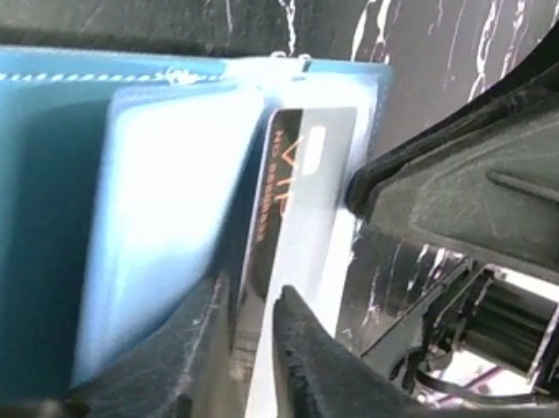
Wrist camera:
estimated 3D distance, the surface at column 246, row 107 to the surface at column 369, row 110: 7cm
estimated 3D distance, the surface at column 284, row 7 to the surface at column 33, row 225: 8cm
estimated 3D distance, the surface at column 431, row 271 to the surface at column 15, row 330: 31cm
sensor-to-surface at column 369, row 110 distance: 19cm
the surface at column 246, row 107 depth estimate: 13cm
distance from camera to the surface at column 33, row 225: 9cm
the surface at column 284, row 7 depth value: 15cm
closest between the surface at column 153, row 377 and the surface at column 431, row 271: the surface at column 153, row 377
